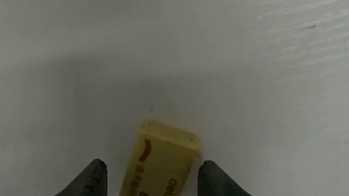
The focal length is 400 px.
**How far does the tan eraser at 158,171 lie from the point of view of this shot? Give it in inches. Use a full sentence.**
In this image, the depth of the tan eraser at 158,171 is roughly 5.7 inches.

